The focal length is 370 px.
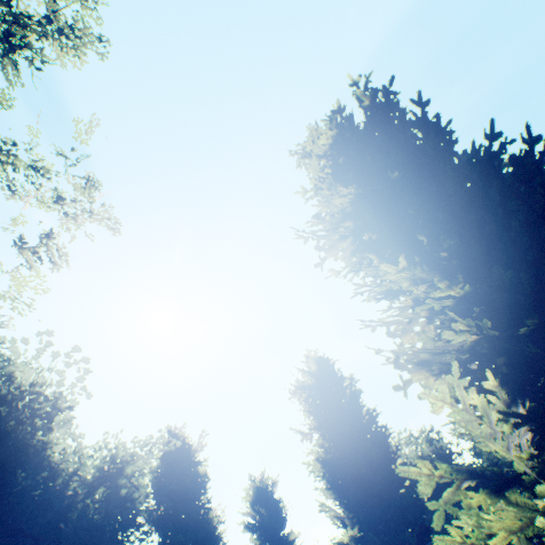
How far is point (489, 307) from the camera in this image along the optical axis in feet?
21.3

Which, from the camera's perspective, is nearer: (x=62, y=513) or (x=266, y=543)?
(x=62, y=513)

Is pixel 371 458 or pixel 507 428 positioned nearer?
pixel 507 428

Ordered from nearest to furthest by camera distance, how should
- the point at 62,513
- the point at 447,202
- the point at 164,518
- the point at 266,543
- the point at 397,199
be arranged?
the point at 447,202 → the point at 397,199 → the point at 62,513 → the point at 164,518 → the point at 266,543

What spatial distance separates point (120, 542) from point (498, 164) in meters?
30.6

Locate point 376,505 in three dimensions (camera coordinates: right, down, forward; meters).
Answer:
(7.68, 17.44, 26.49)

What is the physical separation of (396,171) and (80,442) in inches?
1151

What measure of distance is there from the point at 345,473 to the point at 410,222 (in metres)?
25.4

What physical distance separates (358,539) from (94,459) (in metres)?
21.3

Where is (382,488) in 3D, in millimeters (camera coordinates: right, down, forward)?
(8212, 16205, 26686)

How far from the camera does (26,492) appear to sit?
82.5 feet

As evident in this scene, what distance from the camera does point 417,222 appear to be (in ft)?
29.9

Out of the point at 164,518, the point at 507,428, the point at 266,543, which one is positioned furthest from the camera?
the point at 266,543

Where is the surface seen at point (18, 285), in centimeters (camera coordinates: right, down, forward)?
(-552, 30, 766)

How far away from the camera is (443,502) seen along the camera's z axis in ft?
17.2

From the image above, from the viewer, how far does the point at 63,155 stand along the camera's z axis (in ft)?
33.9

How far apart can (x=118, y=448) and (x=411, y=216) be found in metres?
26.5

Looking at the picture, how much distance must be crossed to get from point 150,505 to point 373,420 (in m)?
19.5

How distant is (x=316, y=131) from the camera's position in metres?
14.0

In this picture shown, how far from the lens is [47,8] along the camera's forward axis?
5.85 metres

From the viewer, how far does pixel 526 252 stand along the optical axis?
7.08 metres

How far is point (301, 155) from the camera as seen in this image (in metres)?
13.6

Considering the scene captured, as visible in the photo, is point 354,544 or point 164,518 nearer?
point 354,544
